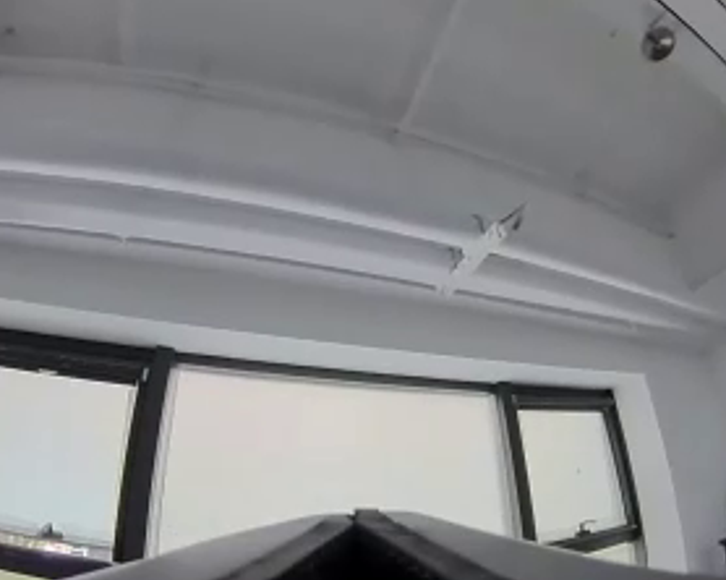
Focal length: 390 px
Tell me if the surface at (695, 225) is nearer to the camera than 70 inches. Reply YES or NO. NO
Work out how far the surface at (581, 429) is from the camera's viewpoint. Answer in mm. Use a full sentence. From the viewpoint of this photo, the surface at (581, 429) is 2081 millimetres away.
